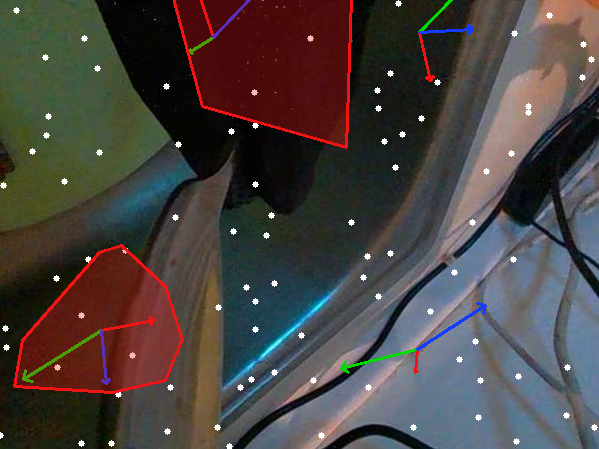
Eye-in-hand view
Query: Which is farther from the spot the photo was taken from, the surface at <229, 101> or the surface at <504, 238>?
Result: surface at <504, 238>
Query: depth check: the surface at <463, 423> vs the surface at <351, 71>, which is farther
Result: surface at <463, 423>
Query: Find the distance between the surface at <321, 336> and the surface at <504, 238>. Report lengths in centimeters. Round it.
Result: 25
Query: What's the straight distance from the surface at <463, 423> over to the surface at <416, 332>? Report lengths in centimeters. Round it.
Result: 7
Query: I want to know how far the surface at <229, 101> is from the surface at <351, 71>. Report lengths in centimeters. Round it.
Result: 2
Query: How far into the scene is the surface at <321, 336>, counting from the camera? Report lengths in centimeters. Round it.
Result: 25
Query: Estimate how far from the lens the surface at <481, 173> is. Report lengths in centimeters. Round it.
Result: 34
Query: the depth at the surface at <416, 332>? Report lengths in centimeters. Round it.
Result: 36
